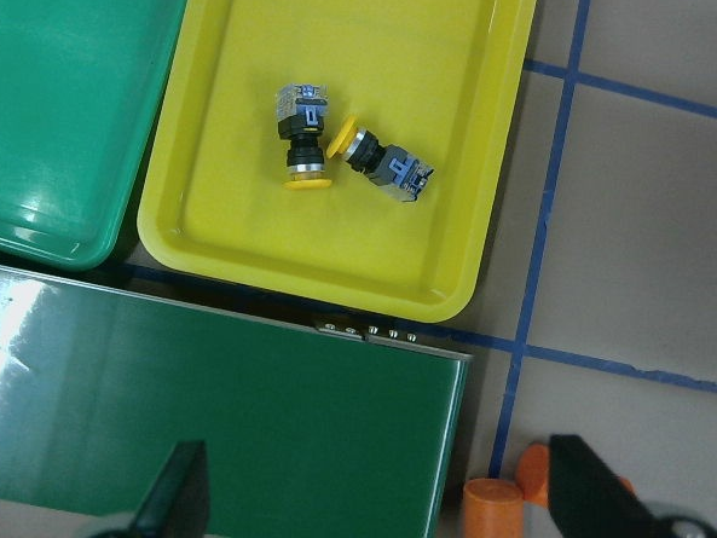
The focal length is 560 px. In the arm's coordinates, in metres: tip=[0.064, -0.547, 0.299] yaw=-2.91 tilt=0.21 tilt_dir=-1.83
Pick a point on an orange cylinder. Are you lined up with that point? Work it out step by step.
Orange cylinder: pixel (492, 502)
Spot straight below the gripper: (319, 355)
Error right in the picture ≈ 0.135 m
Error up in the picture ≈ -0.120 m
Picture right, in the arm's axes = (cos(yaw), sin(yaw)) = (cos(-2.91), sin(-2.91)) = (-0.973, -0.230)
Picture up, in the arm's axes = (-sin(yaw), cos(yaw)) = (0.230, -0.973)
Move = error right * picture right + error up * picture up = 0.135 * (-0.973, -0.230) + (-0.120) * (0.230, -0.973) = (-0.159, 0.086) m
Goal = tip + move = (0.064, -0.547) + (-0.159, 0.086) = (-0.095, -0.461) m
Distance to move = sqrt((-0.159)^2 + 0.086^2) = 0.181 m
Lined up (within 0.02 m)? 0.181 >= 0.02, so no
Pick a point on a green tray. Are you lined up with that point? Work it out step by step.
Green tray: pixel (59, 42)
Spot straight below the gripper: (319, 355)
Error right in the picture ≈ -0.198 m
Error up in the picture ≈ 0.243 m
Picture right, in the arm's axes = (cos(yaw), sin(yaw)) = (cos(-2.91), sin(-2.91)) = (-0.973, -0.230)
Picture up, in the arm's axes = (-sin(yaw), cos(yaw)) = (0.230, -0.973)
Move = error right * picture right + error up * picture up = -0.198 * (-0.973, -0.230) + 0.243 * (0.230, -0.973) = (0.249, -0.191) m
Goal = tip + move = (0.064, -0.547) + (0.249, -0.191) = (0.313, -0.738) m
Distance to move = sqrt(0.249^2 + (-0.191)^2) = 0.314 m
Lined up (within 0.02 m)? 0.314 >= 0.02, so no
